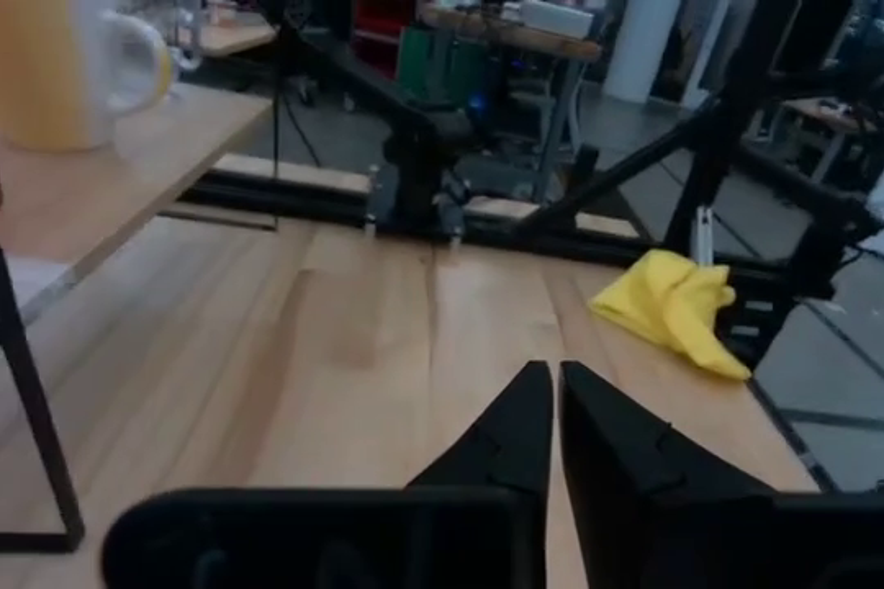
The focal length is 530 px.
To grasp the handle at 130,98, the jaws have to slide left.
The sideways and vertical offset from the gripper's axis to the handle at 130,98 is 27 cm to the left and 6 cm up.
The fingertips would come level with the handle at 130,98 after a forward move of 29 cm.
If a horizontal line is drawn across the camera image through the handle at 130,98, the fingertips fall below it.
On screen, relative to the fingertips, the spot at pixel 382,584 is lower.
